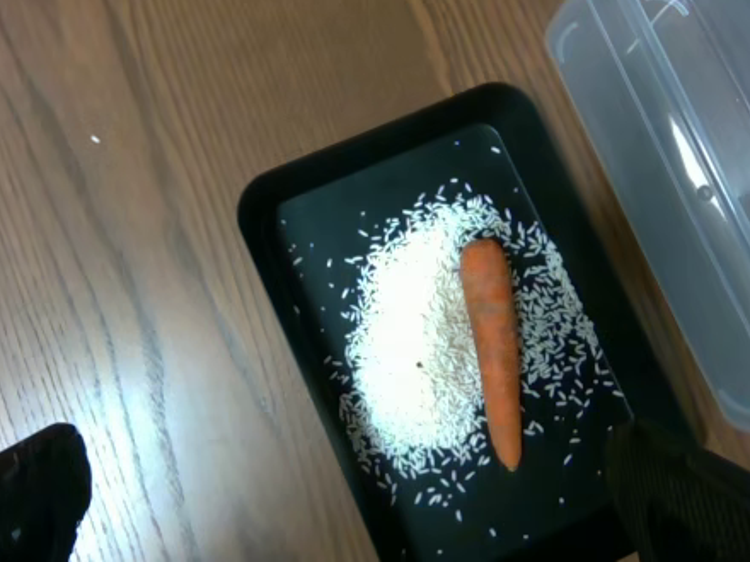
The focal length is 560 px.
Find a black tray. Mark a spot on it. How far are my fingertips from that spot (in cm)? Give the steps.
Where the fingertips would meet: pixel (339, 452), depth ≈ 9.5 cm
Black tray: pixel (346, 188), depth ≈ 35.3 cm
Ahead = object depth - fingertip depth = 35.3 - 9.5 = 25.8 cm
Right of the fingertips ≈ 0.2 cm
Down from the fingertips ≈ -7.7 cm
Total distance = sqrt(ahead^2 + right^2 + down^2) = sqrt(25.8^2 + 0.2^2 + (-7.7)^2) = 26.9 cm
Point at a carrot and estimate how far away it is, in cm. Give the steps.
Pixel: (486, 275)
Edge pixels: (480, 241), (515, 468)
Apparent size = sqrt((515 - 480)^2 + (468 - 241)^2) = 230 px
Actual size ≈ 13.8 cm
Depth = focal length * actual size / apparent size = 560 * 13.8 / 230 = 33.6 cm
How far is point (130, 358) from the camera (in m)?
0.337
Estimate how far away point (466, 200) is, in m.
0.356
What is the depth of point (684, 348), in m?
0.351
